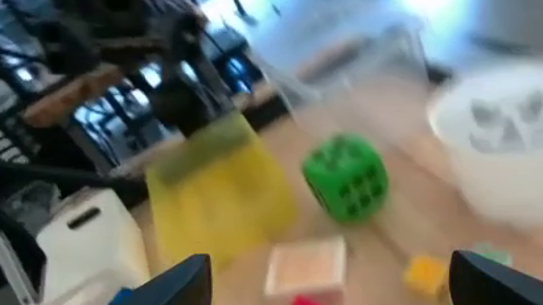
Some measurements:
Does the green die at pixel <344, 170> measure wider than 0.2m across? Reply YES or NO.
Answer:
NO
For this image, determine the depth of the green die at pixel <344, 170>.
Answer:
around 0.489m
